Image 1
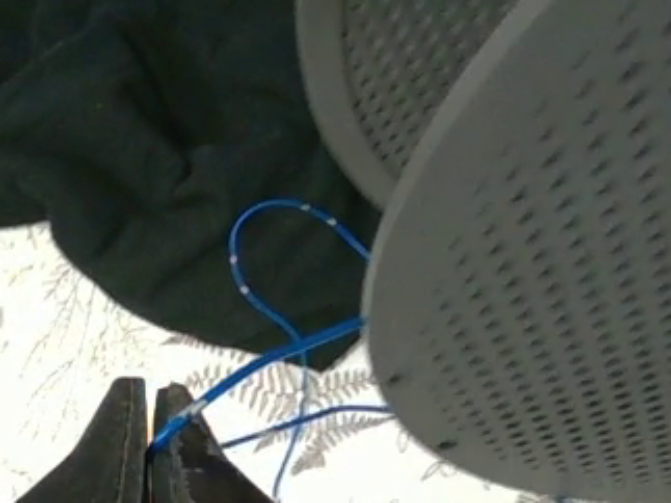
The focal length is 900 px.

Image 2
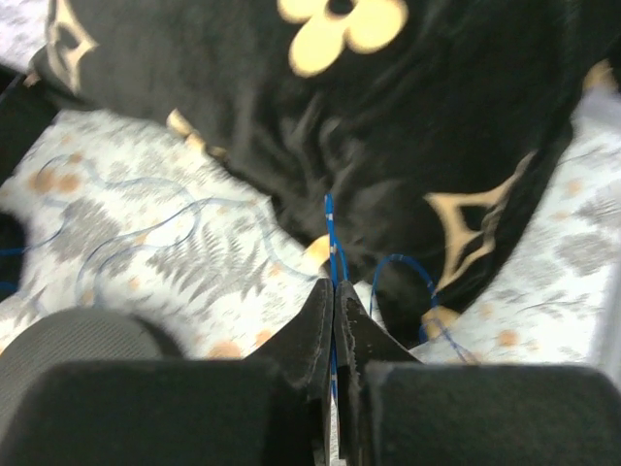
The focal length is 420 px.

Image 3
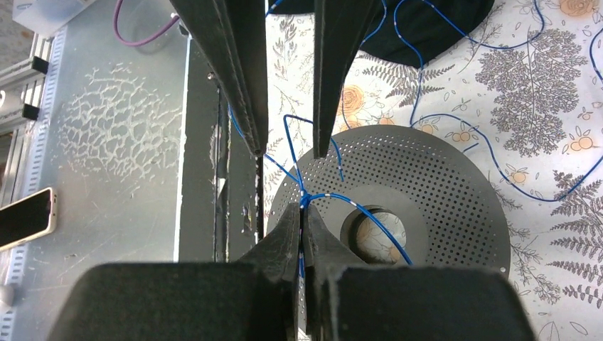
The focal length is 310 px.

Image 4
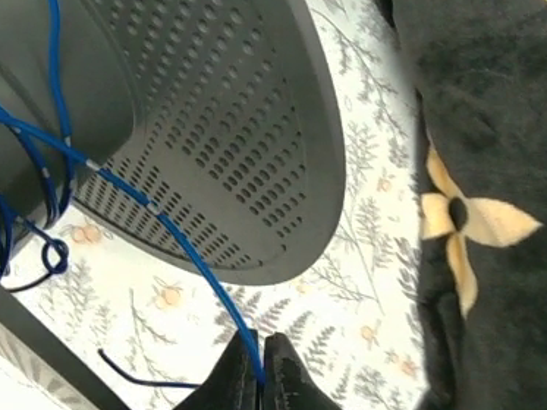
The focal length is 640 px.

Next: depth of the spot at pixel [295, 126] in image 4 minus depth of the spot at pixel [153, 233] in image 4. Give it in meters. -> about -0.094m
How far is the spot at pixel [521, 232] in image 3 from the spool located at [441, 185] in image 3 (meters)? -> about 0.098m
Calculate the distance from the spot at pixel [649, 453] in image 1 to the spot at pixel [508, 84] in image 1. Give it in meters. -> about 0.108m
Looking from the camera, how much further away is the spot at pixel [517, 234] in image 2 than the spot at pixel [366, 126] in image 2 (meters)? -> about 0.110m
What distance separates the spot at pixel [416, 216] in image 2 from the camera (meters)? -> about 0.364m
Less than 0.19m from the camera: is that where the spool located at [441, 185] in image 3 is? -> no
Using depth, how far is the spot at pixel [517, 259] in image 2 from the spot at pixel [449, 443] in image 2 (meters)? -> about 0.509m
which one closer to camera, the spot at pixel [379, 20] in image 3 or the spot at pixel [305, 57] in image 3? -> the spot at pixel [379, 20] in image 3
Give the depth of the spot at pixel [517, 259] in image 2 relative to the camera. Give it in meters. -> about 0.480m
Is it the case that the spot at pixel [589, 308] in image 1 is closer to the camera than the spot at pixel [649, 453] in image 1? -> yes
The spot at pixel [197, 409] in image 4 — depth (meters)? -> about 0.093m
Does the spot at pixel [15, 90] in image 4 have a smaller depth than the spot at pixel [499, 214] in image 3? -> yes
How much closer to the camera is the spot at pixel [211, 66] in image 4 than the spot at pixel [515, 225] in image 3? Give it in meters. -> 0.148m
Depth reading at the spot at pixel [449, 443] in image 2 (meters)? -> about 0.029m
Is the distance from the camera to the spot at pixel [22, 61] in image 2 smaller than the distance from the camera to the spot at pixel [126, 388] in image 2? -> no
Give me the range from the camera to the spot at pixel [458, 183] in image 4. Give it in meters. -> about 0.413m
